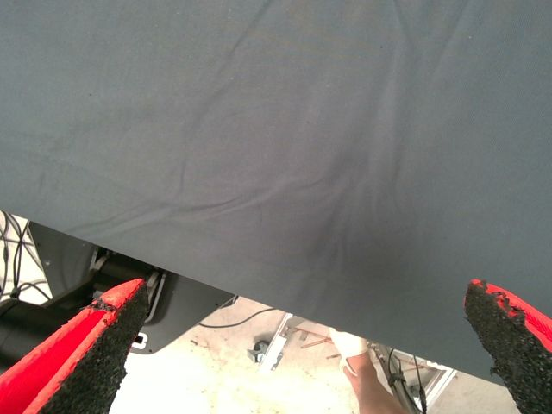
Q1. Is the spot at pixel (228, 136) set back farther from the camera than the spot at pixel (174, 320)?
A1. Nope

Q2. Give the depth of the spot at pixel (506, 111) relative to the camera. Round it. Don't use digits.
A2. Twenty-nine centimetres

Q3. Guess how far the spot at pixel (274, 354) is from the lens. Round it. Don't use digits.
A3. One hundred sixteen centimetres

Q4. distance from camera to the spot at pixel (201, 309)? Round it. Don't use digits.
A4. Ninety-three centimetres

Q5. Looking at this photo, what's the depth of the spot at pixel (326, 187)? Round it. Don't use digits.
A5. Thirty centimetres

